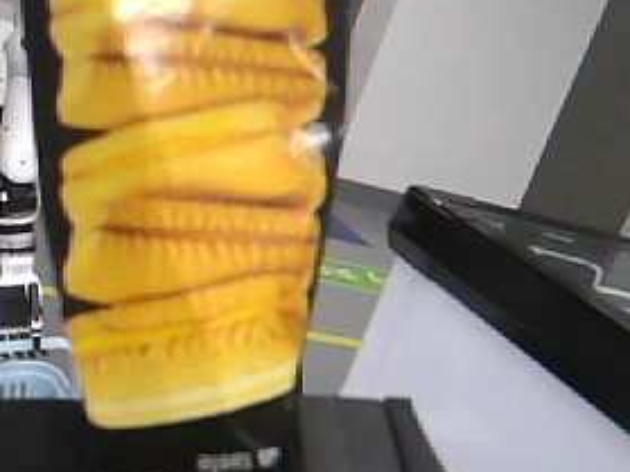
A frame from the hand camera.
| depth at the point at (249, 141) (cm) | 8.2 |
| range delta the point at (373, 378) minus the point at (269, 366) (cm) | 131.6 |
| d(the point at (123, 150), the point at (495, 464)) (cm) | 118.8 |
